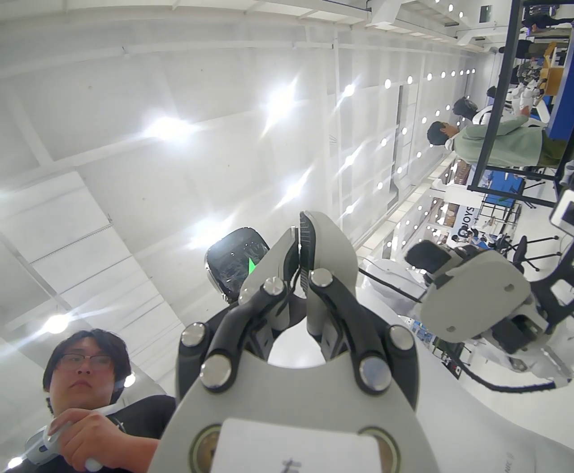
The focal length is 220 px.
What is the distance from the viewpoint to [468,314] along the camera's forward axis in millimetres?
137

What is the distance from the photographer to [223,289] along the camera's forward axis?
18.36 inches

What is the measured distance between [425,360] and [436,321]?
1.024 feet

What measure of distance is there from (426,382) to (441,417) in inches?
2.01

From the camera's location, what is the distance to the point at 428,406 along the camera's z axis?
1.037 ft

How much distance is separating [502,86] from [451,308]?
125.8 cm

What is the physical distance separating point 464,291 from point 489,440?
382 millimetres

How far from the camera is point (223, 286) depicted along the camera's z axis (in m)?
0.465

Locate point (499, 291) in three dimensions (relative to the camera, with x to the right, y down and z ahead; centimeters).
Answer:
(12.5, 4.1, 12.6)

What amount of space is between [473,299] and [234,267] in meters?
0.425

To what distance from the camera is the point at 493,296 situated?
12.8cm

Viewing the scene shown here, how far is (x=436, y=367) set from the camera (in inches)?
14.34

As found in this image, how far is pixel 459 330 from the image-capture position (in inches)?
5.65

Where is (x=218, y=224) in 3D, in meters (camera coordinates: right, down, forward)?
(-1.763, -0.028, 4.863)

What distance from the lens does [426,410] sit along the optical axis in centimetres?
31.3

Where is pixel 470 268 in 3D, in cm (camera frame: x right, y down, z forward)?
(10.4, 2.5, 12.6)

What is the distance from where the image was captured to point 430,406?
1.038ft
